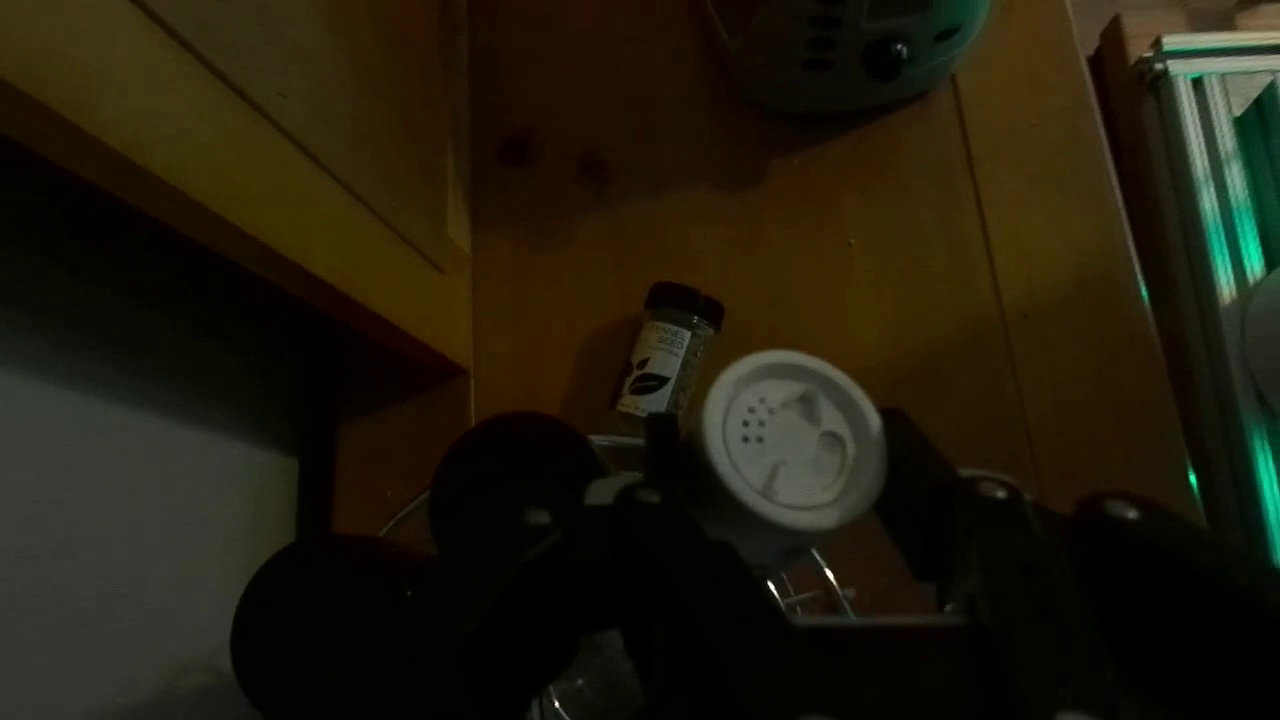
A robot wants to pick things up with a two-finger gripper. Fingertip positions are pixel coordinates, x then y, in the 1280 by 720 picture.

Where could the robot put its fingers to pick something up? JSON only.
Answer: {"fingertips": [[613, 361], [713, 397]]}

